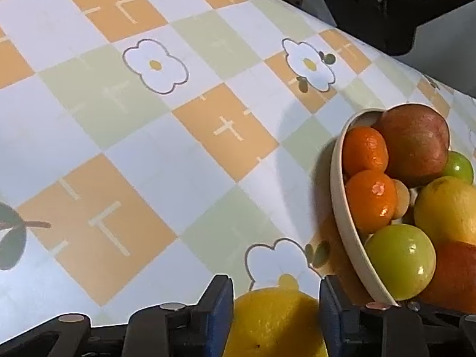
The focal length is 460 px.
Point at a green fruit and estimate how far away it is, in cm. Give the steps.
Location: (401, 252)
Edge pixels: (386, 226), (422, 290)
Apparent span = sqrt((422 - 386)^2 + (290 - 226)^2) = 73 px
Actual span ≈ 4.0 cm
Depth = focal length * actual span / apparent span = 460 * 4.0 / 73 = 25.2 cm
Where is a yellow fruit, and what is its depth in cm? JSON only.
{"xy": [449, 208], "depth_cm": 27.1}
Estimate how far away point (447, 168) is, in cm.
31.9
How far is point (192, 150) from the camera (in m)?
0.252
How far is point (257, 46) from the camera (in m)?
0.344
